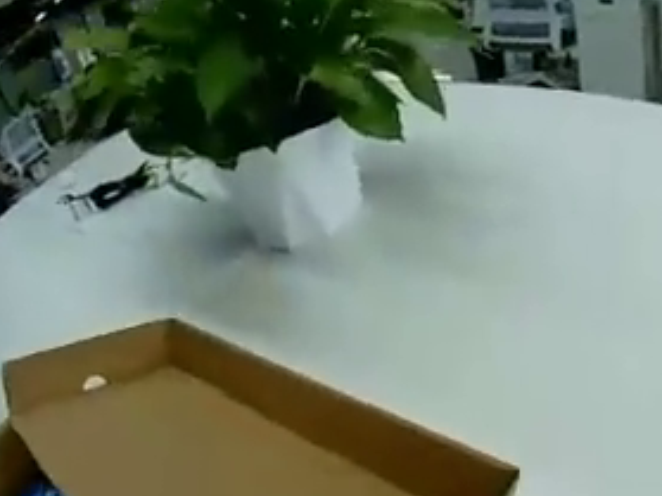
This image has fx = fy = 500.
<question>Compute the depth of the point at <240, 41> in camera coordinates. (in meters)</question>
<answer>0.359 m</answer>
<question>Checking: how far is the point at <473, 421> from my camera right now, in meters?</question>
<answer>0.296 m</answer>
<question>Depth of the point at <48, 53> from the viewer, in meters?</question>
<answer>5.342 m</answer>
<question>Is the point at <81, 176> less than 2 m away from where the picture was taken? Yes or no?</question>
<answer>Yes</answer>
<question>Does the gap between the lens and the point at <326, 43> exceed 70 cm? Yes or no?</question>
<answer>No</answer>
